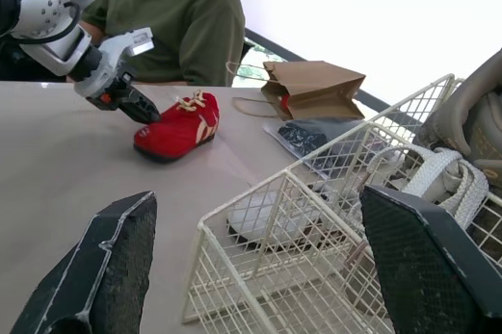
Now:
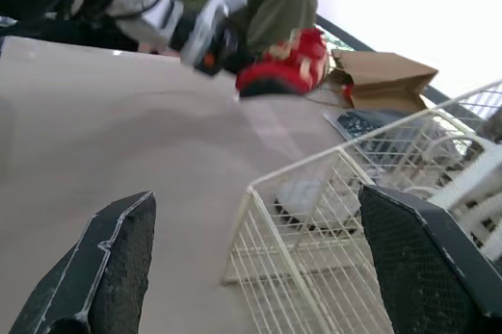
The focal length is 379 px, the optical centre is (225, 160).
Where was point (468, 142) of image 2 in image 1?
[406, 151]
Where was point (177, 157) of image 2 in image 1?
[119, 192]
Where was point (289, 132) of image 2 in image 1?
[232, 150]
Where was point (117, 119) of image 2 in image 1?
[48, 158]
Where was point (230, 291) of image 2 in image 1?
[192, 330]
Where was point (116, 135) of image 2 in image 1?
[48, 176]
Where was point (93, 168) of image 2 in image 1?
[25, 217]
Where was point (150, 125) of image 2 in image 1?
[86, 160]
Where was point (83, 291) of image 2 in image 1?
on the gripper
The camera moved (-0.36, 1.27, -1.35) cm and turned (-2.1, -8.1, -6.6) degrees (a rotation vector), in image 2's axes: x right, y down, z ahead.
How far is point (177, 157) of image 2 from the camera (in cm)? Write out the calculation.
Same point in image 1: (119, 192)
Lens distortion: small
Without the rotation = (119, 192) rotated by (2.1, 8.1, 6.6) degrees = (173, 168)
Shift in y = 168 - 157 = 11 px
Pixels from centre = 168 - 160 = 8 px
Depth = (focal length × move down - pixels from centre × move ahead) / shift = (379 × 1.27 - 8 × (-1.35)) / 11 = (481.33 - (-10.8)) / 11 = 492.13 / 11 = 44.7 cm
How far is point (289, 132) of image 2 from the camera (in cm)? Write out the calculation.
Same point in image 1: (232, 150)
Lens distortion: small
Without the rotation = (232, 150) rotated by (2.1, 8.1, 6.6) degrees = (288, 140)
Shift in y = 140 - 132 = 8 px, too small to triangulate
Depth by eye ≈ 56.3 cm
